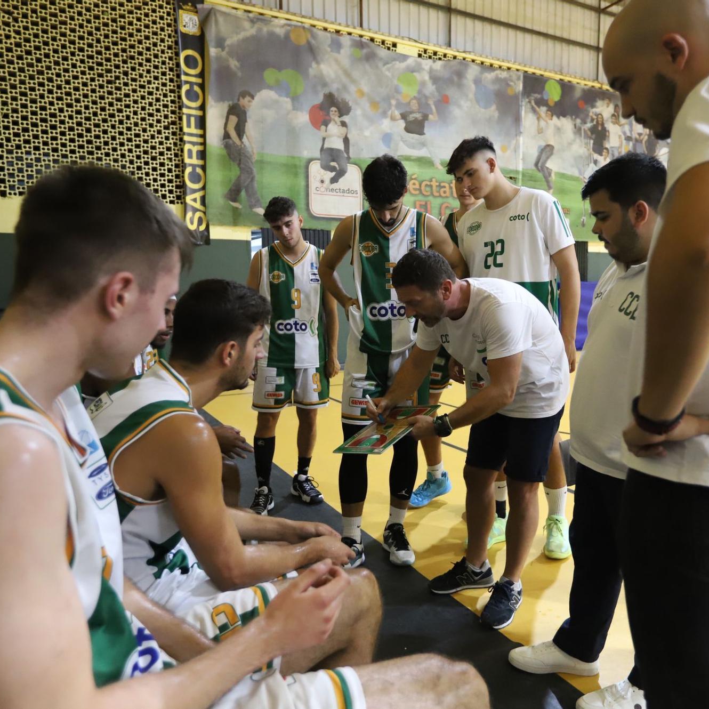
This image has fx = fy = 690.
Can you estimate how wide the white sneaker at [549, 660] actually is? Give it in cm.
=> 10
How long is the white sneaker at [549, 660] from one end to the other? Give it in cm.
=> 26
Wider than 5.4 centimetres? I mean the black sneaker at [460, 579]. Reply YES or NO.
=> YES
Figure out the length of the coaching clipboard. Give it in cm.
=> 39
